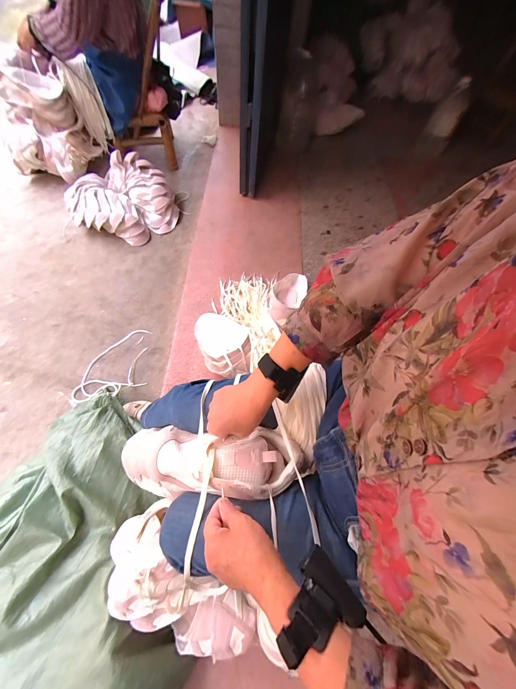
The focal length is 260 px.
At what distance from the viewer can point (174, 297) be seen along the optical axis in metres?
1.084

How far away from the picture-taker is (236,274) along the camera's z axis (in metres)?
1.135

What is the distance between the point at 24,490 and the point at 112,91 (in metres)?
1.544

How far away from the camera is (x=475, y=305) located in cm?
16.6

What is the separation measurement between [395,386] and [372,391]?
0.106ft

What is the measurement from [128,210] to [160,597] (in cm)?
134.5

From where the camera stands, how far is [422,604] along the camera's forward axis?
0.163m

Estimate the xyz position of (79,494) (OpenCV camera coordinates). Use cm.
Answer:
(-41.9, 35.3, 60.0)

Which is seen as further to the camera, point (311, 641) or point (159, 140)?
point (159, 140)

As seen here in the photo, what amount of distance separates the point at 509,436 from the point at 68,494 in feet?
2.586

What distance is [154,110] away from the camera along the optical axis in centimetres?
124.5

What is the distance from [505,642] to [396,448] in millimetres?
106

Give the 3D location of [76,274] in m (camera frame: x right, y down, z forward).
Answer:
(-0.808, -0.313, 1.137)

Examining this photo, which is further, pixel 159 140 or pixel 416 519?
pixel 159 140

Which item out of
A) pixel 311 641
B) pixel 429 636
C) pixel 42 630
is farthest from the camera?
pixel 42 630

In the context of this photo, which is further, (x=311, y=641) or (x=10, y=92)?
(x=10, y=92)

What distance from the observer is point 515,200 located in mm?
165

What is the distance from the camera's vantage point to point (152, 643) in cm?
54.0

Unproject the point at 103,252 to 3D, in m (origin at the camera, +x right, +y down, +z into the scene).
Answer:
(-0.719, -0.429, 1.187)

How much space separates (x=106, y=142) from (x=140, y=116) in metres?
0.207

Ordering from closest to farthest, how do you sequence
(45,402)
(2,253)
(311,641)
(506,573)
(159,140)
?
(506,573) < (311,641) < (45,402) < (2,253) < (159,140)

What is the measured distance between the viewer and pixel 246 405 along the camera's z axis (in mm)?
351

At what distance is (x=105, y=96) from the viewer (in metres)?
1.109
